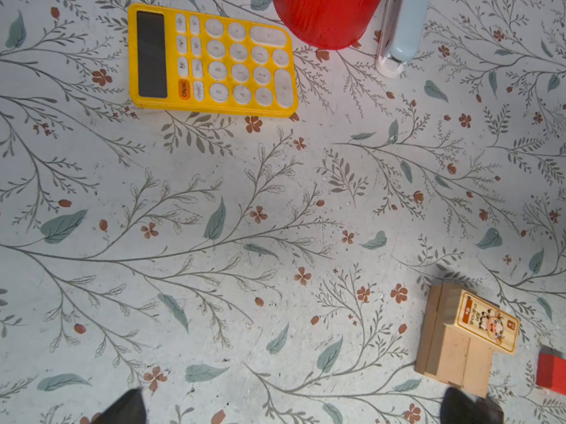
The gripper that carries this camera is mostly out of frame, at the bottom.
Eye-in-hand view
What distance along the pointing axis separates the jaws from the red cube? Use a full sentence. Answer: Along the tool axis, the red cube sits beyond the tool tip by 136 millimetres.
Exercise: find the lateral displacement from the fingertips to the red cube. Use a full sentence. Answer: With respect to the gripper tips, the lateral displacement of the red cube is 255 millimetres to the right.
